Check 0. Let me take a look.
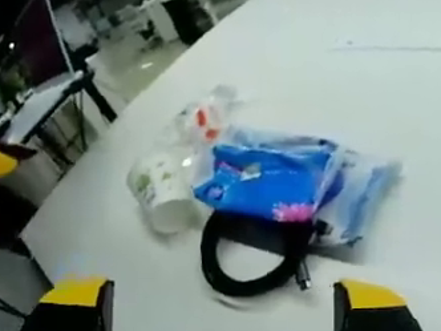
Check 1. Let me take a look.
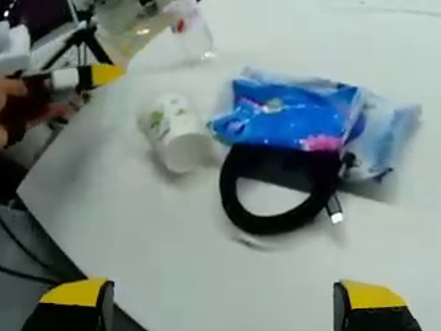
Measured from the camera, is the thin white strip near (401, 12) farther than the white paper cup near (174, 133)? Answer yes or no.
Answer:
Yes.
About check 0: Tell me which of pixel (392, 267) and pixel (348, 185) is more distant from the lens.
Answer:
Pixel (348, 185), it's more distant.
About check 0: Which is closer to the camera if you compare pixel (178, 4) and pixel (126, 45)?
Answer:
Pixel (178, 4), by the look of it.
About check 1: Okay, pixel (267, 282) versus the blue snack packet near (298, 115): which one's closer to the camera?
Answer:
Pixel (267, 282) is nearer.
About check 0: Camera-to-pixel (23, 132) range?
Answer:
Around 508 mm.
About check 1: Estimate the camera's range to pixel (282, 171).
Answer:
It's 266 mm away.
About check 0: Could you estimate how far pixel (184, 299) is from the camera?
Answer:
It's roughly 259 mm from the lens.
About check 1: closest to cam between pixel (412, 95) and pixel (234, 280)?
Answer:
Pixel (234, 280) is closest.
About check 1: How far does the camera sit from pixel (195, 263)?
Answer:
Close to 241 mm.
